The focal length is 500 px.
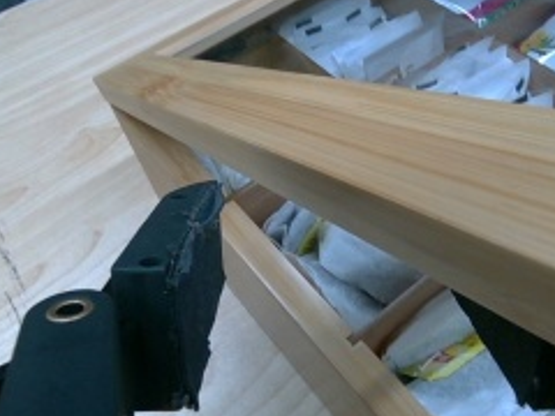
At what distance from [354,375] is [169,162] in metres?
0.111

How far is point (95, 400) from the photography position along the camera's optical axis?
5.7 centimetres

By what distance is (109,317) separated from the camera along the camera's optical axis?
73mm

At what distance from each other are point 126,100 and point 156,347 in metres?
0.146

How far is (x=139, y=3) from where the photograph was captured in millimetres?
398

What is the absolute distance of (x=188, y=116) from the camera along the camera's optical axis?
0.163 metres

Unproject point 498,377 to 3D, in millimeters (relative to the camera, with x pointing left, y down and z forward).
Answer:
(-72, 56, 157)

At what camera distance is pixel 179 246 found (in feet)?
0.283

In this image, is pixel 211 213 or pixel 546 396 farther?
pixel 211 213

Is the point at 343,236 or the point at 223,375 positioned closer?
the point at 343,236

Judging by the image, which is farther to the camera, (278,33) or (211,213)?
(278,33)

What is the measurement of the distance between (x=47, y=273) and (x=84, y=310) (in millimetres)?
210

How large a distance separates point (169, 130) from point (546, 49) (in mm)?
169

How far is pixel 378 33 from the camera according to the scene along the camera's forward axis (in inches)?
9.66

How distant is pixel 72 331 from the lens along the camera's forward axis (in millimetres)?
70

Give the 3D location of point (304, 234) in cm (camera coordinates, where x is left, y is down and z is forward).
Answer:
(-1.0, 1.0, 18.5)

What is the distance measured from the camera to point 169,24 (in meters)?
0.378

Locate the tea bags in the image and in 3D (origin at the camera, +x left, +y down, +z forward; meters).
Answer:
(463, 403), at (-0.060, 0.063, 0.154)
